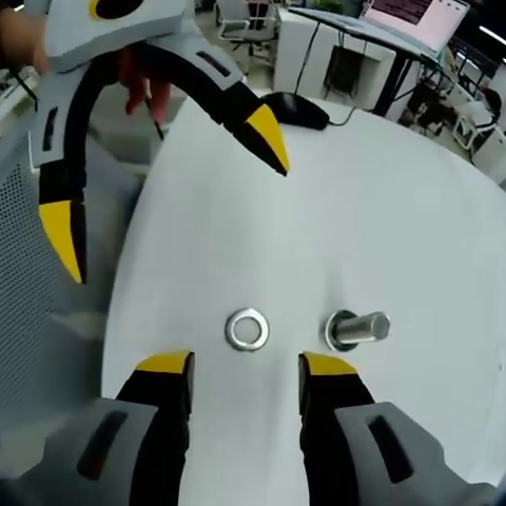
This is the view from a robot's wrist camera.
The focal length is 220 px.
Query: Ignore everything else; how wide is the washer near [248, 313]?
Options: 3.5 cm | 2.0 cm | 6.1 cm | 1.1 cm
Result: 3.5 cm
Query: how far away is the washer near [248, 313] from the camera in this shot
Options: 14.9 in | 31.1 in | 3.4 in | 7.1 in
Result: 7.1 in
